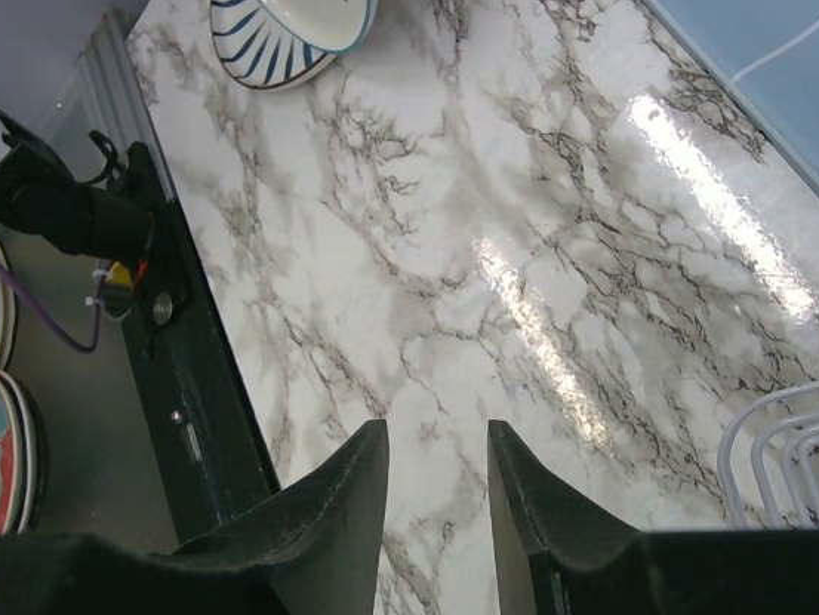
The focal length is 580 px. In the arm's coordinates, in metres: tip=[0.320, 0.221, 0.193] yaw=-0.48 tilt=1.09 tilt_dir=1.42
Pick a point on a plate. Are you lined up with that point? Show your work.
Plate: at (264, 57)
Where the gripper would land, going straight down: (631, 431)
Error right in the picture ≈ -0.281 m
Error up in the picture ≈ 0.307 m
Picture right, in the arm's axes = (cos(yaw), sin(yaw)) = (cos(-0.48), sin(-0.48)) = (0.887, -0.462)
Picture up, in the arm's axes = (-sin(yaw), cos(yaw)) = (0.462, 0.887)
Move = error right × picture right + error up × picture up = -0.281 × (0.887, -0.462) + 0.307 × (0.462, 0.887) = (-0.107, 0.402) m
Target = tip + move = (0.320, 0.221) + (-0.107, 0.402) = (0.213, 0.623) m
Length of the move = √((-0.107)² + 0.402²) = 0.416 m
Lined up (within 0.02 m)? 0.416 ≥ 0.02, so no
